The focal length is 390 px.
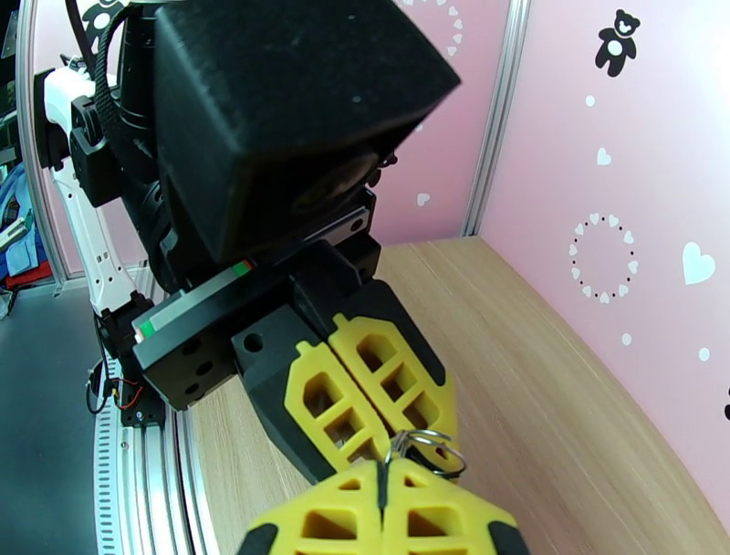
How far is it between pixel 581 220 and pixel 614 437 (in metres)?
0.42

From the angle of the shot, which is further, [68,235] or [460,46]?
[460,46]

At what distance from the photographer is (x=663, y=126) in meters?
0.46

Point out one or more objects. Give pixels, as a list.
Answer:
- keyring (429, 434)

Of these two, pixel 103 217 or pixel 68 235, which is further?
pixel 68 235

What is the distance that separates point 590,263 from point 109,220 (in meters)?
0.97

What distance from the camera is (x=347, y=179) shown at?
0.220 feet

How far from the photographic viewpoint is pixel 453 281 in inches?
30.67

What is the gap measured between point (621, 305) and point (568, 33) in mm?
573

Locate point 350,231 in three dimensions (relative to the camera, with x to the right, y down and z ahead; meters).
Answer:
(-0.011, -0.021, 0.143)

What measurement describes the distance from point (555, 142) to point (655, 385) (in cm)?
52.6

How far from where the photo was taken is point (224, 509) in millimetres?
358

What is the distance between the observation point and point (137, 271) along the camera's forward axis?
0.67m

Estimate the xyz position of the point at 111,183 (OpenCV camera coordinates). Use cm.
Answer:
(-14.3, -5.6, 15.9)

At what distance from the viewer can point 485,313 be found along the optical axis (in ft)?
2.33

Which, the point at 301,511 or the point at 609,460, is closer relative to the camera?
the point at 301,511

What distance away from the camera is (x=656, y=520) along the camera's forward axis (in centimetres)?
36.5

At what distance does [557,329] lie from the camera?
70.2cm
